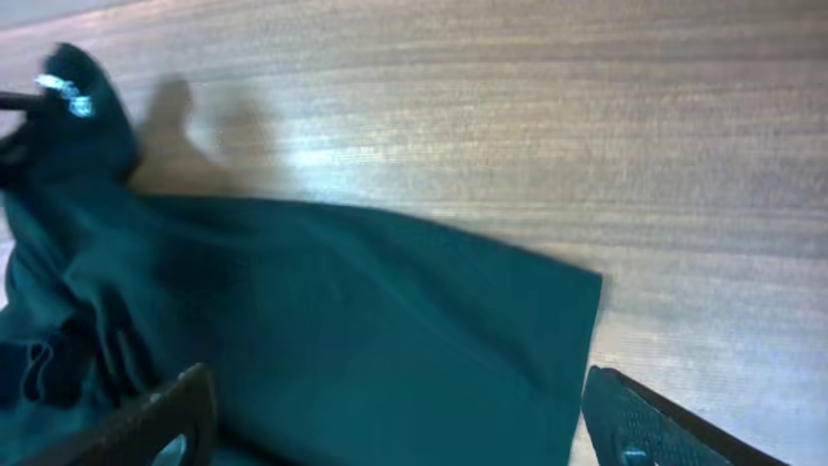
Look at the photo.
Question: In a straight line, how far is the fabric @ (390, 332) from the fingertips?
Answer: 20.6 cm

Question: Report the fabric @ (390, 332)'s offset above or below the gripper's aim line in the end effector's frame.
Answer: down: 11.7 cm

